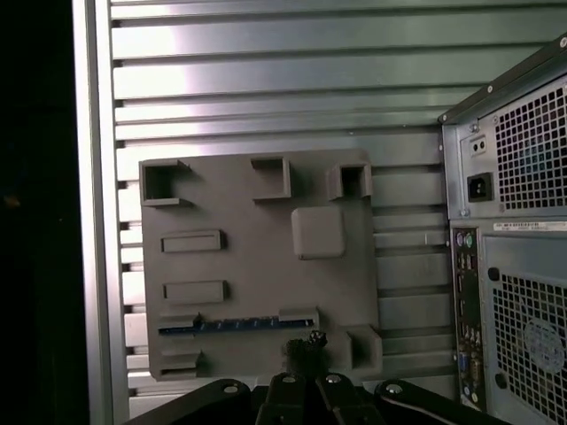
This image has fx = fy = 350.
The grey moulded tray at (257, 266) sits 12.9 inches from the camera.
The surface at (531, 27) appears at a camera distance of 13.7 inches.
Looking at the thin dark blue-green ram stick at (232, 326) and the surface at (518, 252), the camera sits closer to the surface at (518, 252).
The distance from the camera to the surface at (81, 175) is 13.1 inches.
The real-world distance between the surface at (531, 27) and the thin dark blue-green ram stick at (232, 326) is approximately 16.2 inches.
